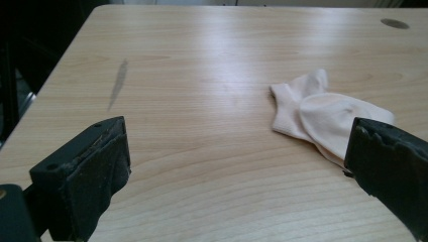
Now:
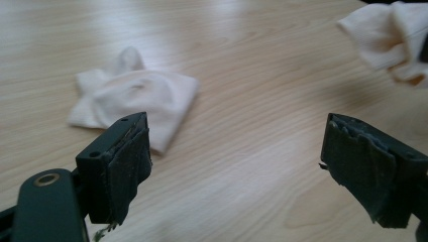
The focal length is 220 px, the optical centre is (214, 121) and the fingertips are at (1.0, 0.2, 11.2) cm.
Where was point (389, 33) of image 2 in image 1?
out of view
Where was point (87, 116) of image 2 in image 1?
[292, 126]
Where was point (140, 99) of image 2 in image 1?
[348, 122]
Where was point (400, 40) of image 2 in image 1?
out of view
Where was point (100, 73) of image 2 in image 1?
[288, 87]
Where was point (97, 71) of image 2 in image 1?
[285, 85]
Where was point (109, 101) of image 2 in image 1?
[320, 117]
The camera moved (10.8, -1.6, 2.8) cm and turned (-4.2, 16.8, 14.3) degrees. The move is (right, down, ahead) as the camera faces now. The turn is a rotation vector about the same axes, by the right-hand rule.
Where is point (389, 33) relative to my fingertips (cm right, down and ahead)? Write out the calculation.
Match in image 1: out of view, so can't triangulate
Depth by eye: about 19.2 cm
Right of the camera: about 15.5 cm
Down from the camera: about -7.7 cm
Offset = (right, down, depth) - fingertips = (15.5, -7.7, 19.2) - (1.0, 0.2, 11.2) = (14.5, -7.9, 8.0) cm
Between the fingers? no
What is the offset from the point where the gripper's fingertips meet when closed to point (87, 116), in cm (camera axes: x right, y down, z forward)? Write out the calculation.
Match in image 1: (292, 126)
Lens distortion: small
Corrected for the turn = (292, 126) rotated by (4.2, -16.8, -14.3) degrees = (222, 99)
Parallax in x = 222 - 87 = 135 px
Pixels from centre = 222 - 214 = 8 px
Depth = (focal length * move right - pixels from centre * move ahead) / parallax = (220 * 10.8 - 8 * 2.8) / 135 = (2376 - 22.4) / 135 = 2353.6 / 135 = 17.4 cm
Right of the camera = (x - centre x) * depth / focal length = (87 - 214) * 17.4 / 220 = -10.0 cm
Down from the camera = (y - centre y) * depth / focal length = (116 - 121) * 17.4 / 220 = -0.4 cm
Offset = (right, down, depth) - fingertips = (-10.0, -0.4, 17.4) - (1.0, 0.2, 11.2) = (-11.0, -0.6, 6.2) cm
Between the fingers? no
